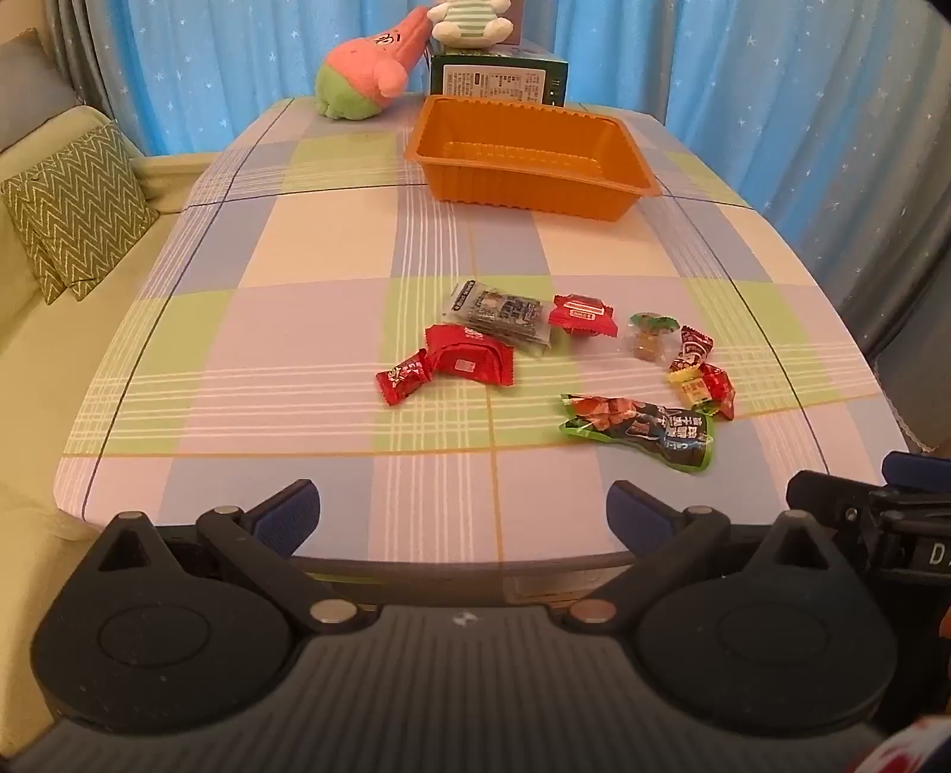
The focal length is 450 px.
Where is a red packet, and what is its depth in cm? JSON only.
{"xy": [463, 352], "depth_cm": 30.8}
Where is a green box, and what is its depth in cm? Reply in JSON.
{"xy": [523, 74], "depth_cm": 53.8}
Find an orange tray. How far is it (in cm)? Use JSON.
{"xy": [510, 173], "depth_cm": 41.4}
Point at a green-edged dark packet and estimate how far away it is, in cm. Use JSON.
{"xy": [678, 436], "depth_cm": 28.0}
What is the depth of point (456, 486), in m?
0.270
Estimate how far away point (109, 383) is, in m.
0.296
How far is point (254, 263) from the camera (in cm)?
39.2
